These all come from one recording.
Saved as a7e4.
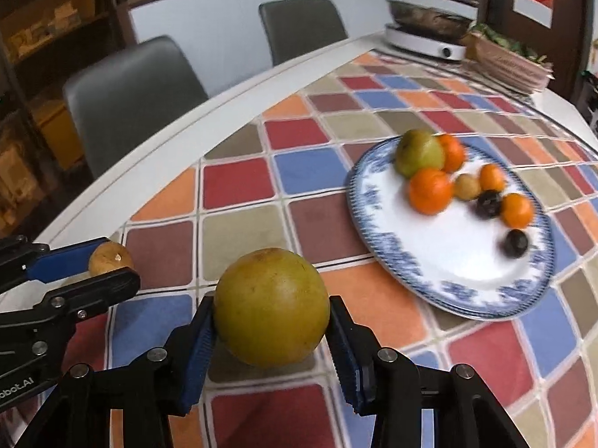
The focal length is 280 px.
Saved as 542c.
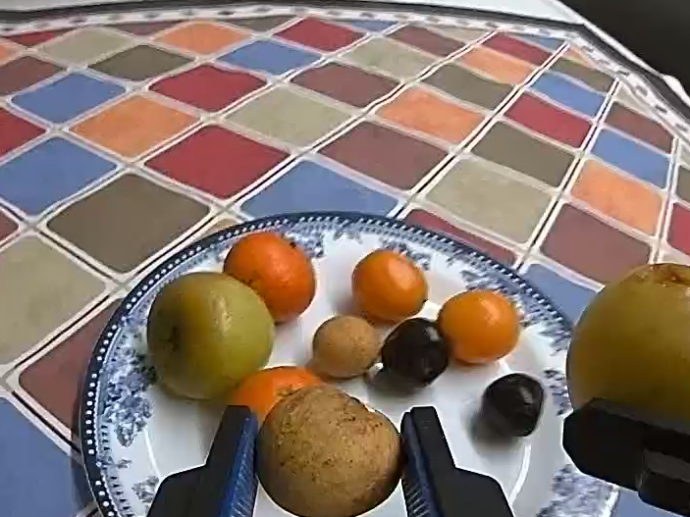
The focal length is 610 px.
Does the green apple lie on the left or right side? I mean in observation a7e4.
right
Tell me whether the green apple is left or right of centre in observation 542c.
left
